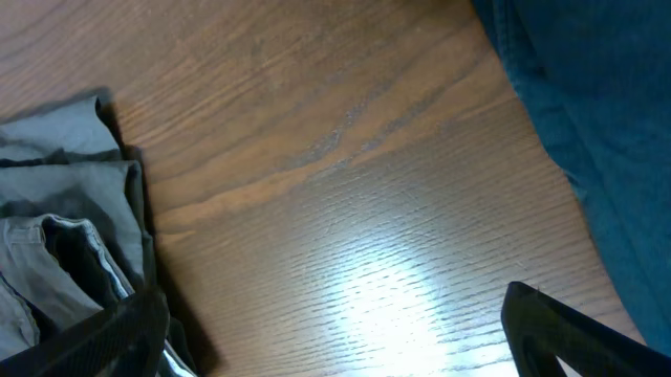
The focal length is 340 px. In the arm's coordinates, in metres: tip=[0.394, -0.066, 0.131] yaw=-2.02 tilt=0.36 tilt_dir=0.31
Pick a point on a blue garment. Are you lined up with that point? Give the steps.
Blue garment: at (583, 48)
Going straight down, the gripper lands at: (386, 205)
Offset right in the image ≈ 0.098 m
Offset up in the image ≈ 0.092 m
Image right, in the arm's axes = (cos(yaw), sin(yaw)) = (cos(-2.02), sin(-2.02)) = (-0.434, -0.901)
Image up, in the arm's axes = (-sin(yaw), cos(yaw)) = (0.901, -0.434)
Move = offset right × image right + offset up × image up = 0.098 × (-0.434, -0.901) + 0.092 × (0.901, -0.434) = (0.040, -0.128) m
Target = tip + move = (0.394, -0.066) + (0.040, -0.128) = (0.434, -0.194) m
Distance to move = √(0.040² + (-0.128)²) = 0.134 m
Lined up (within 0.02 m)? 0.134 ≥ 0.02, so no
